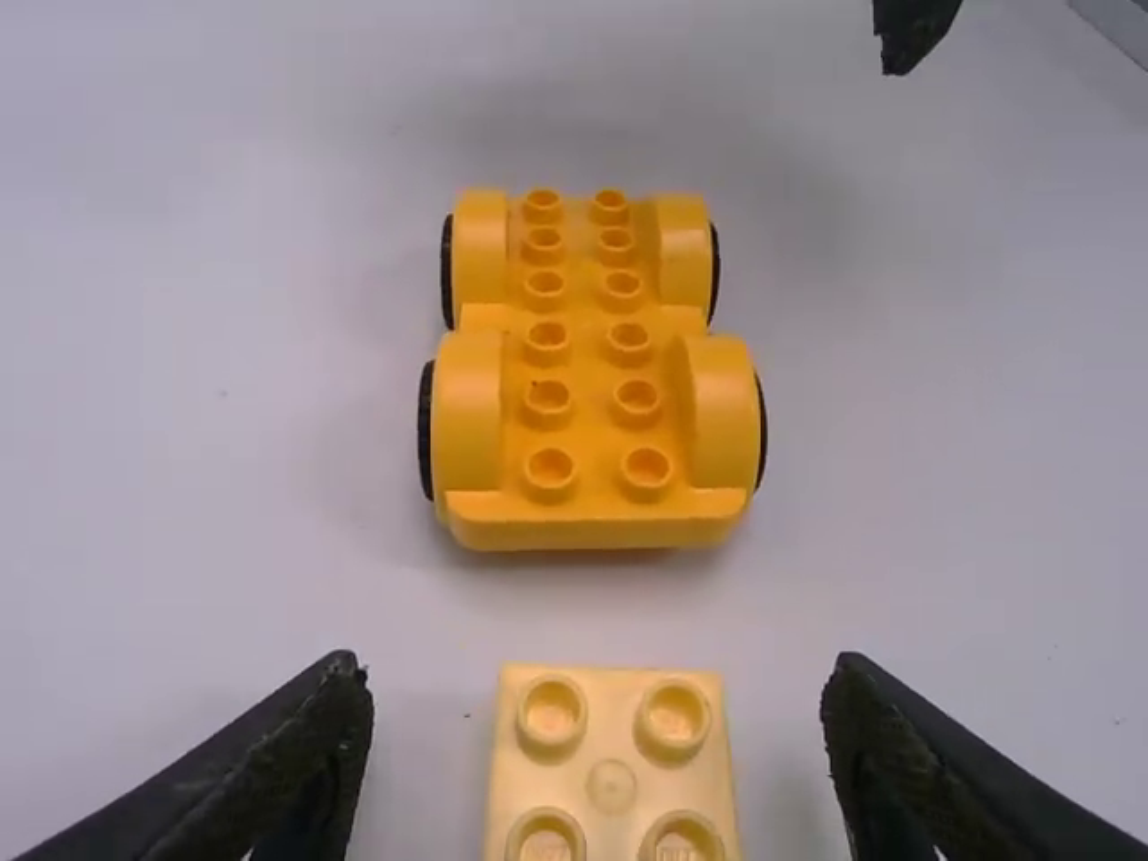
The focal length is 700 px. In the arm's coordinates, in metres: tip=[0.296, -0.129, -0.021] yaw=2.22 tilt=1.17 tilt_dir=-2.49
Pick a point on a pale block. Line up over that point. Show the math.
Pale block: at (614, 765)
Going straight down, the gripper lands at: (592, 699)
Gap right in the picture ≈ 0.003 m
Gap up in the picture ≈ -0.009 m
Picture right, in the arm's axes = (cos(yaw), sin(yaw)) = (cos(2.22), sin(2.22)) = (-0.605, 0.797)
Picture up, in the arm's axes = (-sin(yaw), cos(yaw)) = (-0.797, -0.605)
Move = gap right × picture right + gap up × picture up = 0.003 × (-0.605, 0.797) + (-0.009) × (-0.797, -0.605) = (0.005, 0.008) m
New position = tip + move = (0.296, -0.129) + (0.005, 0.008) = (0.301, -0.121) m
Length of the move = √(0.005² + 0.008²) = 0.009 m
Lined up before moving (within 0.02 m)? 0.009 < 0.02, so yes
